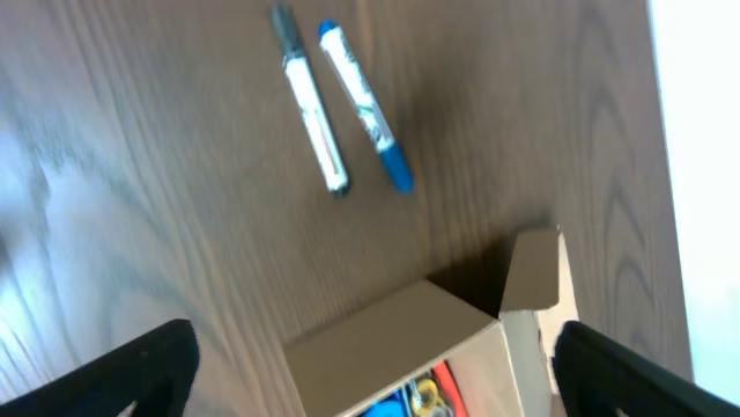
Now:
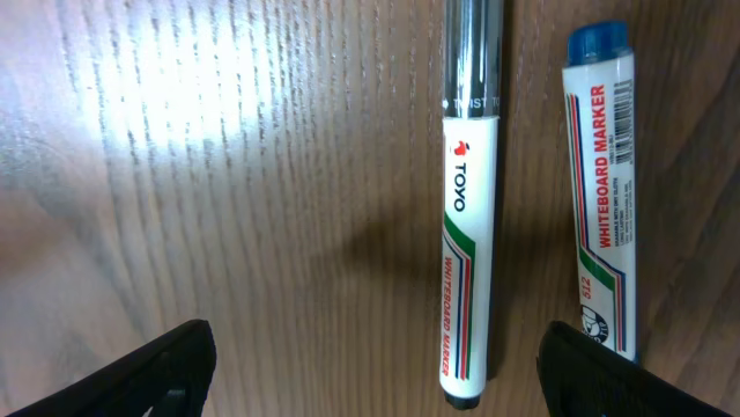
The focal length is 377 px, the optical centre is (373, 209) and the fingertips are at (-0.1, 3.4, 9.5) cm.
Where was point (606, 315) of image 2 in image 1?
[376, 124]
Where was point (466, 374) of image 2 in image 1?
[337, 170]
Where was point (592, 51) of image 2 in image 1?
[326, 28]
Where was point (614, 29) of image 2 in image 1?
[330, 19]
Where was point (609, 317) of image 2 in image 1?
[377, 124]
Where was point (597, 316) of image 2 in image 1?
[374, 127]
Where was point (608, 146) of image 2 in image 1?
[345, 57]
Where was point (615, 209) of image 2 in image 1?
[358, 80]
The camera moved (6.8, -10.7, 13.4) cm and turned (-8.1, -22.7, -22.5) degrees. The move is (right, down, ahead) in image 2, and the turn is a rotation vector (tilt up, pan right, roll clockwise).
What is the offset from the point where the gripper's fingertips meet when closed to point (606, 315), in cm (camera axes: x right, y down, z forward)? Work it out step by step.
Match in image 1: (376, 124)
Lens distortion: small
Corrected for the turn = (376, 124) rotated by (8.1, 22.7, 22.5) degrees = (585, 95)
Shift in y = 95 - 315 = -220 px
Pixels from centre = 95 - 209 = -114 px
Depth = (focal length × move down - pixels from centre × move ahead) / shift = (377 × (-10.7) - (-114) × 13.4) / (-220) = (-4033.9 - (-1527.6)) / (-220) = -2506.3 / (-220) = 11.4 cm
Right of the camera = (x - centre x) × depth / focal length = (606 - 373) × 11.4 / 377 = 7.0 cm
Down from the camera = (y - centre y) × depth / focal length = (315 - 209) × 11.4 / 377 = 3.2 cm
Offset = (right, down, depth) - fingertips = (7.0, 3.2, 11.4) - (-0.1, 3.4, 9.5) = (7.1, -0.2, 1.9) cm
Would closing now pinch that exact spot? no
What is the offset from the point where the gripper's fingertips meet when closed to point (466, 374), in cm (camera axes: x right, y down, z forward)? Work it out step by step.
Match in image 1: (337, 170)
Lens distortion: small
Corrected for the turn = (337, 170) rotated by (8.1, 22.7, 22.5) degrees = (518, 131)
Shift in y = 131 - 374 = -243 px
Pixels from centre = 131 - 209 = -78 px
Depth = (focal length × move down - pixels from centre × move ahead) / shift = (377 × (-10.7) - (-78) × 13.4) / (-243) = (-4033.9 - (-1045.2)) / (-243) = -2988.7 / (-243) = 12.3 cm
Right of the camera = (x - centre x) × depth / focal length = (466 - 373) × 12.3 / 377 = 3.0 cm
Down from the camera = (y - centre y) × depth / focal length = (374 - 209) × 12.3 / 377 = 5.4 cm
Offset = (right, down, depth) - fingertips = (3.0, 5.4, 12.3) - (-0.1, 3.4, 9.5) = (3.1, 2.0, 2.8) cm
Would closing now pinch that exact spot? no
